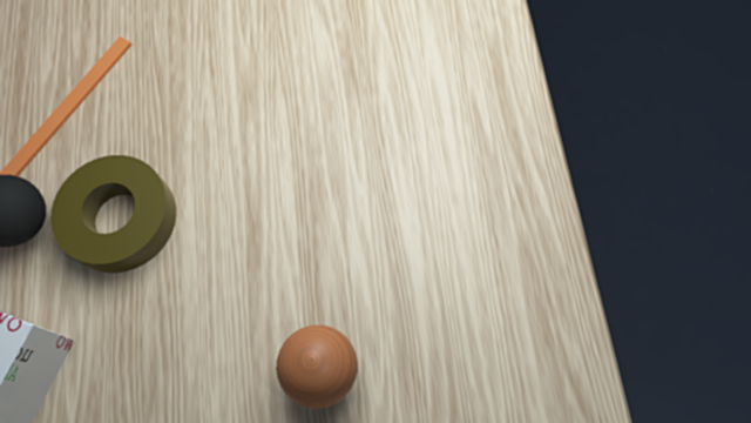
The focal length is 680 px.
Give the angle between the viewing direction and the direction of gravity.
21 deg

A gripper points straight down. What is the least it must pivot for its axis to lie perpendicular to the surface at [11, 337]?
0 deg

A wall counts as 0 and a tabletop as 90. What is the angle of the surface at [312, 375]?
69 deg

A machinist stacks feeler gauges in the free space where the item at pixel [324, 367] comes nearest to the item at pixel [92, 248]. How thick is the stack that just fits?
4.0 inches

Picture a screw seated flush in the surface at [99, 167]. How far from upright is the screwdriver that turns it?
0 deg

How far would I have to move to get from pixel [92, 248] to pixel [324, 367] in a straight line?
6.2 inches

